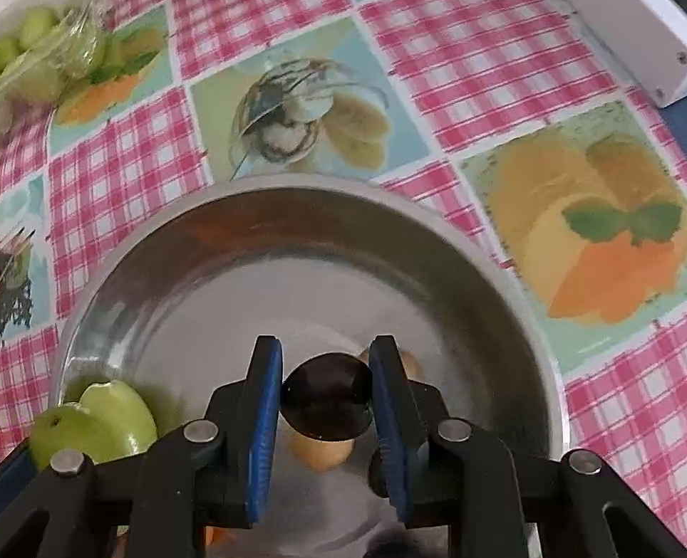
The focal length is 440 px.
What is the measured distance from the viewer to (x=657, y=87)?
186 millimetres

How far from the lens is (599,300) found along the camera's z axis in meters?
0.178

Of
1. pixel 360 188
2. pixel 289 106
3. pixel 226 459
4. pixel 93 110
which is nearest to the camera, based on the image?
pixel 226 459

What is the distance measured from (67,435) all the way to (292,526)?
0.107m

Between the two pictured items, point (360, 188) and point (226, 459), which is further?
point (360, 188)

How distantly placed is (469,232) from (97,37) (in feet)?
0.970

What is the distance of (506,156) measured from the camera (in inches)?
7.99

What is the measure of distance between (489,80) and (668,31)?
0.112m

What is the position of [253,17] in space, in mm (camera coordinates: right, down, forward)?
(-60, -177, 254)

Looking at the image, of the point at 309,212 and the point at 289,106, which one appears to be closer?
the point at 309,212

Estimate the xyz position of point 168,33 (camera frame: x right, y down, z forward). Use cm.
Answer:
(-13.2, -18.5, 27.4)

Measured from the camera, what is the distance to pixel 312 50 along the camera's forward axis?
239mm

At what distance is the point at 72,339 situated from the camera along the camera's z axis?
18.6 cm

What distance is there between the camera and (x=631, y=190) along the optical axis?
18.6 centimetres

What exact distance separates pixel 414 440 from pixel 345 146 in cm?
17.4

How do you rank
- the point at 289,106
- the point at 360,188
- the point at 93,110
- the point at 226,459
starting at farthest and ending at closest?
1. the point at 93,110
2. the point at 289,106
3. the point at 360,188
4. the point at 226,459

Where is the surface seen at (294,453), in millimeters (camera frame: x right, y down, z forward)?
(-19, 73, 172)

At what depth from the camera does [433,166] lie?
20.9 cm

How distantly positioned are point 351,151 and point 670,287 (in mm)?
180

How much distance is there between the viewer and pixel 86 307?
0.617ft

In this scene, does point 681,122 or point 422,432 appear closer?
point 422,432

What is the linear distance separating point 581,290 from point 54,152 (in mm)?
346

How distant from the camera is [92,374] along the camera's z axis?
19.4 cm
